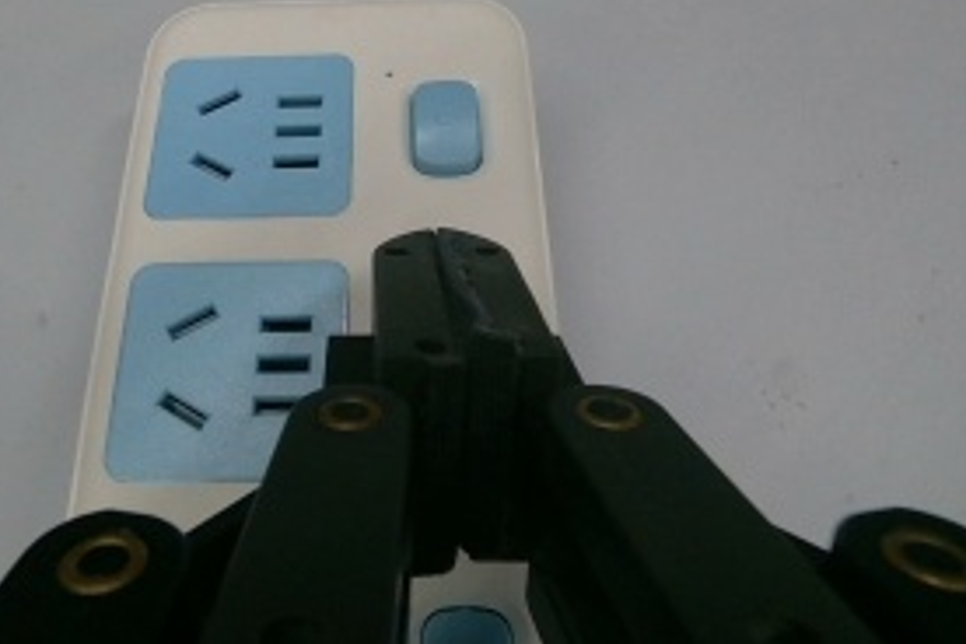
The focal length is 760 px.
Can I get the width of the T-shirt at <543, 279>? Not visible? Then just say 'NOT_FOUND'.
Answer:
NOT_FOUND
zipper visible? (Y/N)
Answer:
N
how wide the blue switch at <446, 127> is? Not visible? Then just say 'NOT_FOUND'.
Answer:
12 mm
